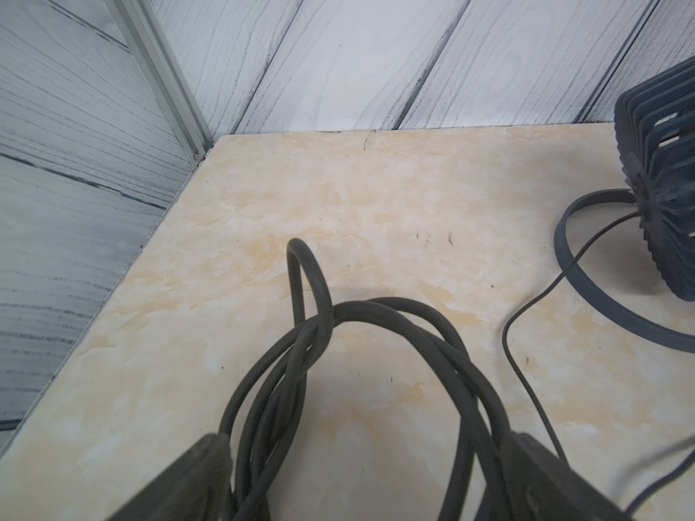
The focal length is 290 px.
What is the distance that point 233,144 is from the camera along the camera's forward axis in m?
0.383

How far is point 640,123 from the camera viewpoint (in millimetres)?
145

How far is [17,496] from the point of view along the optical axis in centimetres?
15.5

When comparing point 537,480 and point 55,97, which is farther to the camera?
point 55,97

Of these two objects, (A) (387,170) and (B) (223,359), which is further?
(A) (387,170)

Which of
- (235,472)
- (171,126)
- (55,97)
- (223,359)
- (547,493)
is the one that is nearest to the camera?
(547,493)

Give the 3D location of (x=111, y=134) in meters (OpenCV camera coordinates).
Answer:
(-0.223, -0.111, 0.289)

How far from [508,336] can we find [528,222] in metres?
0.110

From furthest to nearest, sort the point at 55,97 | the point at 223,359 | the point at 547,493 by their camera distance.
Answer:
the point at 55,97
the point at 223,359
the point at 547,493

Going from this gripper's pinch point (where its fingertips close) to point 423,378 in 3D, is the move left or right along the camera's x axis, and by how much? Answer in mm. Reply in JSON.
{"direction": "right", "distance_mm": 43}

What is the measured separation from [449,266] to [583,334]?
9.2 cm

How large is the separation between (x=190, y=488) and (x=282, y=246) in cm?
19.5

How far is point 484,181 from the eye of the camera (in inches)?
11.27

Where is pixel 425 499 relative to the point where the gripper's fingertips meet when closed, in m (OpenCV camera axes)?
(0.035, 0.055, 0.044)

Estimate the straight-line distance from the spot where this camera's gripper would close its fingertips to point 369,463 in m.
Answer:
0.072

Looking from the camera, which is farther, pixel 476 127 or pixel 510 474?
pixel 476 127

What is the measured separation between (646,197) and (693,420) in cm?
11.5

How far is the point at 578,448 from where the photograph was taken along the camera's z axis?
14.2cm

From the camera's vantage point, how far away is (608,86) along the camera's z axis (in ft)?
1.022

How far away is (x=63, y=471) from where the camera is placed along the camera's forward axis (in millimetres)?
160

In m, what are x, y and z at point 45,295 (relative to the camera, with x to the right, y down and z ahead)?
(-0.233, 0.026, 0.231)

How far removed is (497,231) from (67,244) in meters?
0.356

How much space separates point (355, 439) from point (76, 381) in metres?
0.189

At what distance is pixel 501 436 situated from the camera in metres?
0.098

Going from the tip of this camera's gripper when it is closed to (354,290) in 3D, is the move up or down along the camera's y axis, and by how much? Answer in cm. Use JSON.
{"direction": "up", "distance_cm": 3.3}

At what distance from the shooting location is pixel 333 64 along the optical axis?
318 millimetres

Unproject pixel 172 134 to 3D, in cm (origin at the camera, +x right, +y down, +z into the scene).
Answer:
(-20.4, -13.7, 35.4)
